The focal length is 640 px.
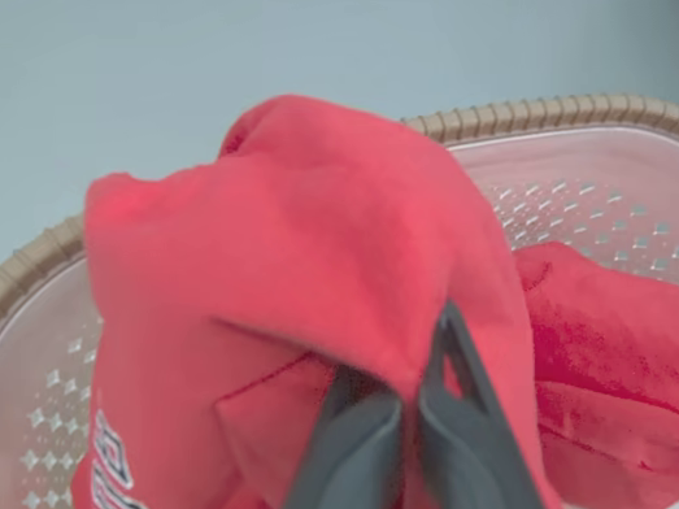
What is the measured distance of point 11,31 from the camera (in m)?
0.40

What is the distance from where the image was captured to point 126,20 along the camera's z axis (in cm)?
40.4

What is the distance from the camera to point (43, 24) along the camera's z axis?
39.8cm

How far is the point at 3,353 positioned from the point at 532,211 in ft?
0.68

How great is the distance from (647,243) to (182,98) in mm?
273

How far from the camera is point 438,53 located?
416mm

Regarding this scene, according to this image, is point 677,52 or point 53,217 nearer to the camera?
point 53,217

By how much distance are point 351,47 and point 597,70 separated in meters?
0.17

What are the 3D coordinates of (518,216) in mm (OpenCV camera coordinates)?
(81, -17, 277)

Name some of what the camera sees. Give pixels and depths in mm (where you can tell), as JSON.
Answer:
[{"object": "small oval cream-white plastic basket", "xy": [610, 107], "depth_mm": 225}, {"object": "lettered garment", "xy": [274, 265]}]

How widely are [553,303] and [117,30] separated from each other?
312 millimetres

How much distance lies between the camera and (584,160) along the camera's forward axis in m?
0.25

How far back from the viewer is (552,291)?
234 mm

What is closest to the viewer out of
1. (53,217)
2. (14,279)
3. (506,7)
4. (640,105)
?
(14,279)

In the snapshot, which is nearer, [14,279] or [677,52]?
[14,279]

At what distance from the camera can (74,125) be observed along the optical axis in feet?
1.25

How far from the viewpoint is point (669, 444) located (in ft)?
0.58

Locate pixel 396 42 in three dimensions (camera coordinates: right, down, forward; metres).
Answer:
(0.039, -0.138, 0.416)
